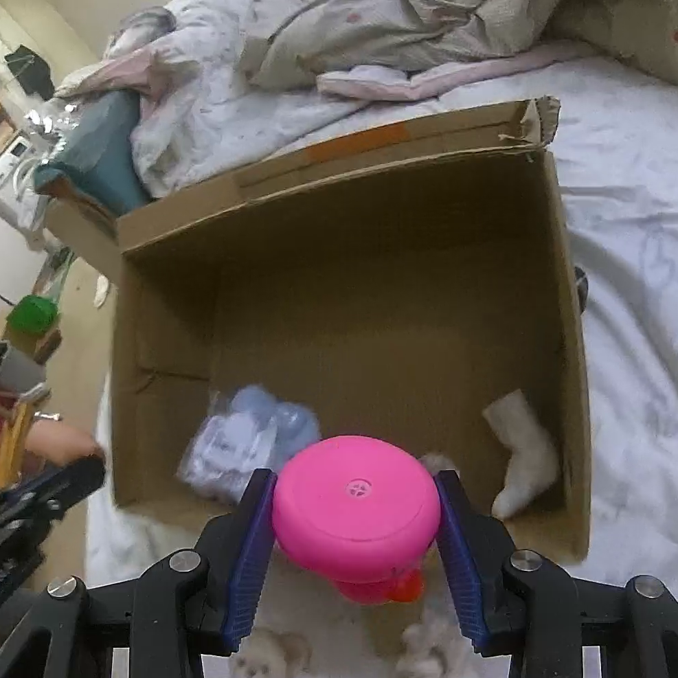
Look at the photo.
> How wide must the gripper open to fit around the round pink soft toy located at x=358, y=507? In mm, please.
Something like 43 mm.
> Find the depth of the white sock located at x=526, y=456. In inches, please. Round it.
It's about 9 in away.
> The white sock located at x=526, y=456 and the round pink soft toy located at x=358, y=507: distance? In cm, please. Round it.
~16 cm
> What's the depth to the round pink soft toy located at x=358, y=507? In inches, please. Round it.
Somewhere near 4 in.
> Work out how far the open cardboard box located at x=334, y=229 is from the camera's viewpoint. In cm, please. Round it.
Its depth is about 26 cm.
